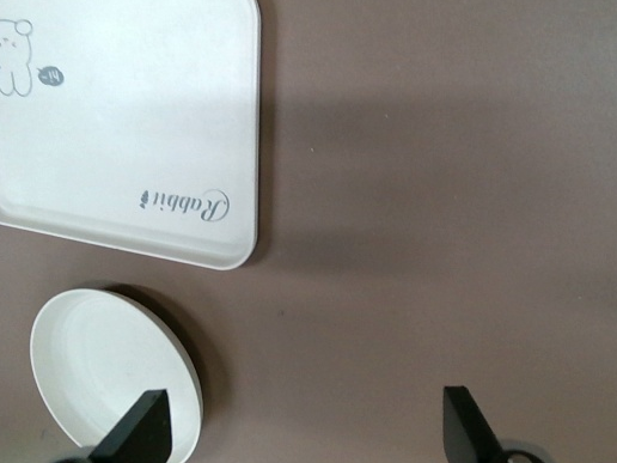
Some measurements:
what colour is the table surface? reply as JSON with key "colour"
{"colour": "brown"}
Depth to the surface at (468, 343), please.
About 32.7 centimetres from the camera.
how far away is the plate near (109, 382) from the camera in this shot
It's 49.0 centimetres away.
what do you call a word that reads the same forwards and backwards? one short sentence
It's called a palindrome.
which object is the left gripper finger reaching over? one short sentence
The left finger is over the round white dish.
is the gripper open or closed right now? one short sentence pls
The gripper is open, with a wide gap between its fingers.
